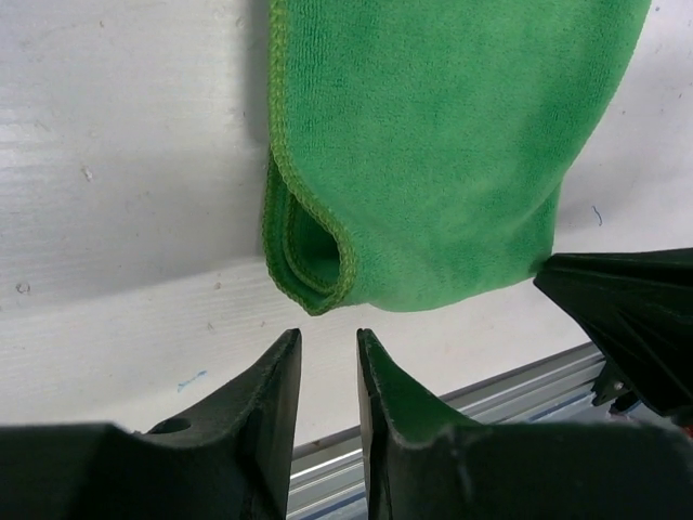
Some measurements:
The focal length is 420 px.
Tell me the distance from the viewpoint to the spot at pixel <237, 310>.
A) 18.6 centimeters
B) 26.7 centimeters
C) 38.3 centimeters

A

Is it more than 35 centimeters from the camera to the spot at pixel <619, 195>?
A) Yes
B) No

B

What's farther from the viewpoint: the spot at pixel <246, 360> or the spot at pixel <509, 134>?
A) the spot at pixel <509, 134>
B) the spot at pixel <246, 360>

B

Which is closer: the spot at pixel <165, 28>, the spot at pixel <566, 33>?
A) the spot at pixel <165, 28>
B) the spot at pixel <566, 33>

A

